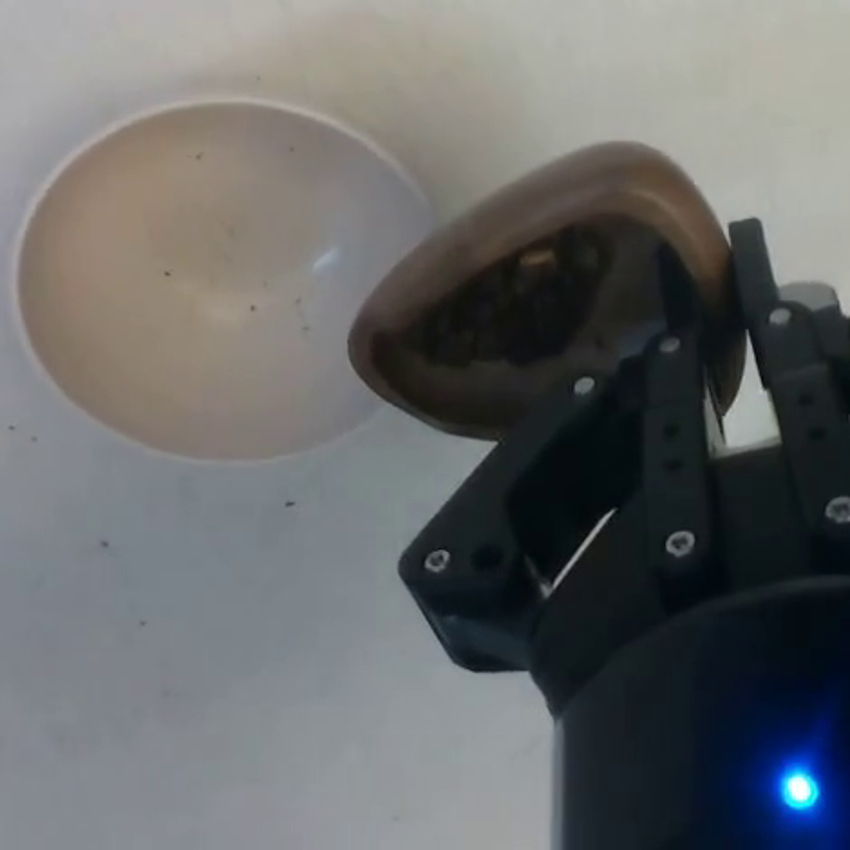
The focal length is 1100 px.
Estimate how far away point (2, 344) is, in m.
0.363
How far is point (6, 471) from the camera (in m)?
0.389
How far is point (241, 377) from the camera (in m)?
0.378
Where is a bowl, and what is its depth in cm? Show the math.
Position in the image: (199, 272)
Opposite edges: (158, 450), (265, 104)
Span in pixels = √((265 − 158)² + (450 − 104)²) = 362 px
Actual span ≈ 11.9 cm
Depth = focal length × actual span / span in pixels = 1100 × 11.9 / 362 = 36.2 cm
